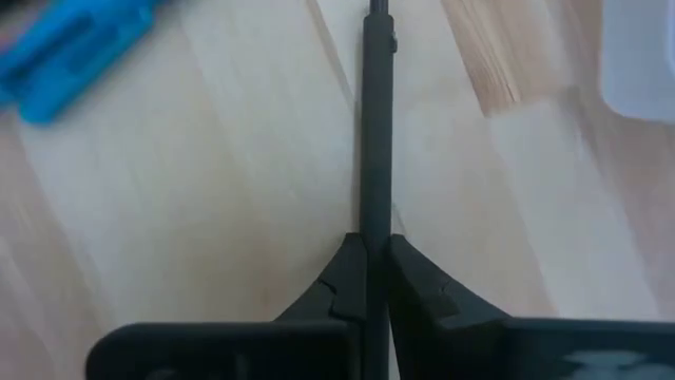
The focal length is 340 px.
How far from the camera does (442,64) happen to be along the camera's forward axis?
0.103 m

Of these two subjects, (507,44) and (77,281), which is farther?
(507,44)

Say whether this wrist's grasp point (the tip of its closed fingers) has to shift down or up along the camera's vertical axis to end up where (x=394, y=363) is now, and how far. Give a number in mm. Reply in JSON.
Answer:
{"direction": "down", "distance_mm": 30}

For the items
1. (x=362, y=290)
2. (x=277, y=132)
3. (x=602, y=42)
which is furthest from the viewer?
(x=602, y=42)

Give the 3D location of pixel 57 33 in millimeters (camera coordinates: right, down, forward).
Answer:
(-68, -38, 82)

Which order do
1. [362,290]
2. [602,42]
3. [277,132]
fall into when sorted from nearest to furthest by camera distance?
1. [362,290]
2. [277,132]
3. [602,42]

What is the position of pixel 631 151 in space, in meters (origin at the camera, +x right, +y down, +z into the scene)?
(0.103, -0.014, 0.119)

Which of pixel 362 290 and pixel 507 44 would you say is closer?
pixel 362 290

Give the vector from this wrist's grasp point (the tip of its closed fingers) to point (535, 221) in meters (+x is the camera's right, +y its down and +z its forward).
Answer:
(0.054, -0.009, 0.002)

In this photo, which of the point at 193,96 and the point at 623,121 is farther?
the point at 623,121

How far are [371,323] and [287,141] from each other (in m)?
0.055

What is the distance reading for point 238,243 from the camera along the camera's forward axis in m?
0.092

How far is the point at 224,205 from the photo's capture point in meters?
0.091

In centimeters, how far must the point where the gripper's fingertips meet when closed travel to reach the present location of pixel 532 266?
5.3

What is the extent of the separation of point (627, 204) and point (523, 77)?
5.9cm

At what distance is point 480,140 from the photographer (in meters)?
0.106

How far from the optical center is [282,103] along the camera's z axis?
94 millimetres

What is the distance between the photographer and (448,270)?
105mm

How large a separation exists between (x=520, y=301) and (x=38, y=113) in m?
0.144

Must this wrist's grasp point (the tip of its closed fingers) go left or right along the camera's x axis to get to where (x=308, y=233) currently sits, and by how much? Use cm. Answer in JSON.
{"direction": "left", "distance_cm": 1.9}

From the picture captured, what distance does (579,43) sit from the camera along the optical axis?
0.374 ft

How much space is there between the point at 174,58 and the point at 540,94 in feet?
0.363

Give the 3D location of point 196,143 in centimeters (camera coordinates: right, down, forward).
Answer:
(-3.7, -1.3, 8.9)

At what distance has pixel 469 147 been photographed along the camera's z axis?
0.347ft

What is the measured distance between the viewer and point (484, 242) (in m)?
0.107

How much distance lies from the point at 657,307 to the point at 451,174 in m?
0.094

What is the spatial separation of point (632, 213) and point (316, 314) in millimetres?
123
